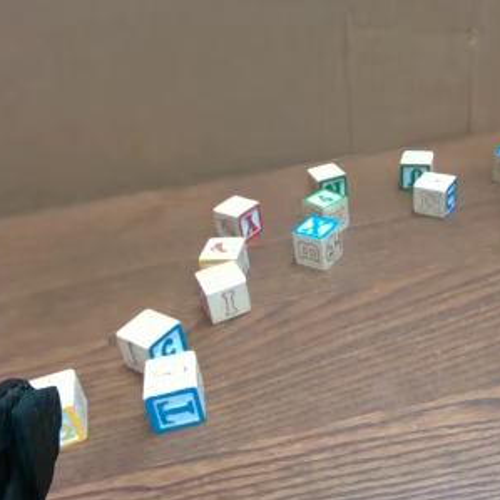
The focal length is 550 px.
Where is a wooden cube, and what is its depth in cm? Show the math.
Pixel: (149, 336)
Edge pixels: (121, 350), (179, 323)
Span in pixels = √((179 - 121)² + (350 - 323)²) = 64 px
True span ≈ 4.2 cm
Depth = focal length · true span / span in pixels = 550 · 4.2 / 64 = 36.1 cm
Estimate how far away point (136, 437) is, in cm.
31.1
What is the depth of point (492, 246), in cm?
44.4
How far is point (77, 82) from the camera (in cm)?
57.0
